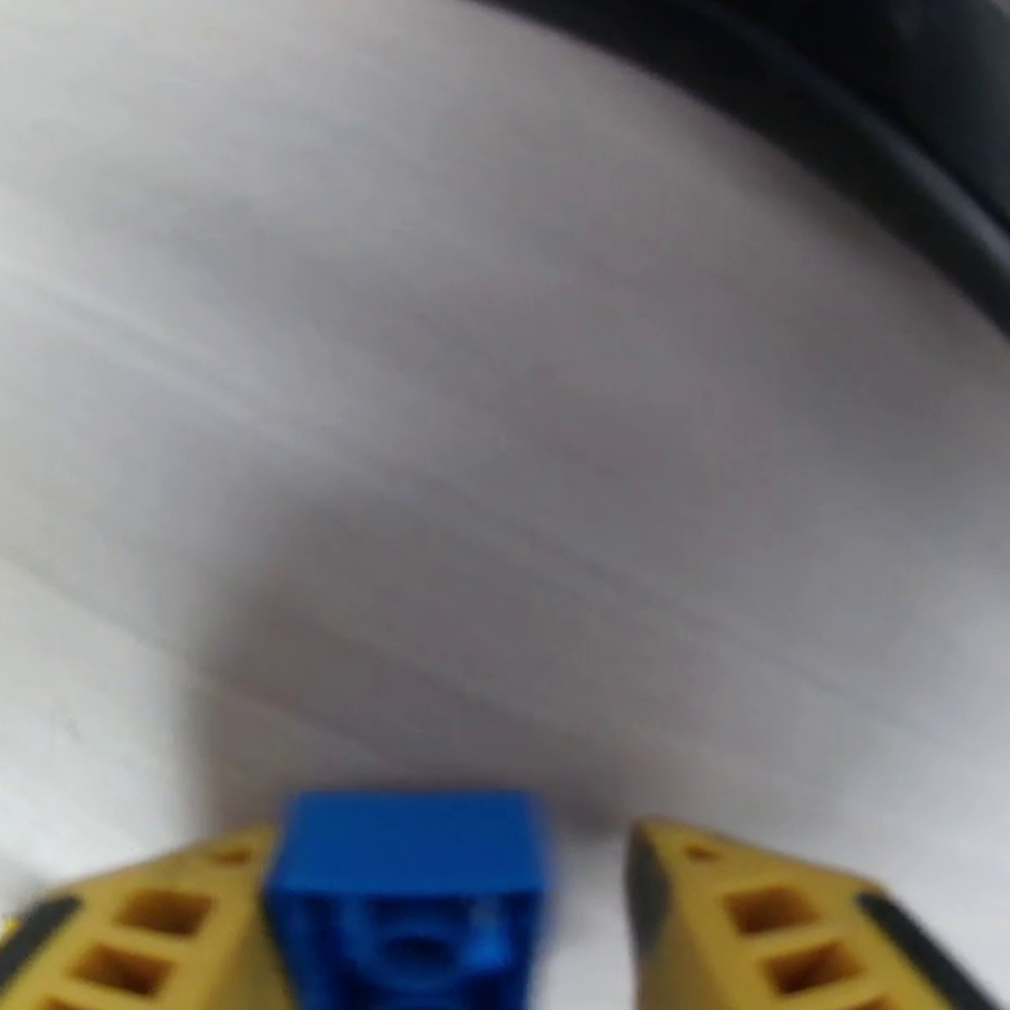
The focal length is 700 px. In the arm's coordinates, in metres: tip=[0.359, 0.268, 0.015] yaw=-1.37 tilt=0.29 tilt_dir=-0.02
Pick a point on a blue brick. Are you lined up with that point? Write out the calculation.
Blue brick: at (404, 899)
Spot straight below the gripper: (489, 854)
Gap right in the image ≈ -0.012 m
Gap up in the image ≈ 0.006 m (measured in the arm's xy plane; from this camera angle, the point appears below the landing spot)
Image right, in the arm's axes = (cos(yaw), sin(yaw)) = (cos(-1.37), sin(-1.37)) = (0.199, -0.980)
Image up, in the arm's axes = (-sin(yaw), cos(yaw)) = (0.980, 0.199)
Move = gap right * image right + gap up * image up = -0.012 * (0.199, -0.980) + 0.006 * (0.980, 0.199) = (0.003, 0.013) m
Goal = tip + move = (0.359, 0.268) + (0.003, 0.013) = (0.362, 0.281) m
Length of the move = sqrt(0.003^2 + 0.013^2) = 0.013 m
Lined up (within 0.02 m)? 0.013 < 0.02, so yes
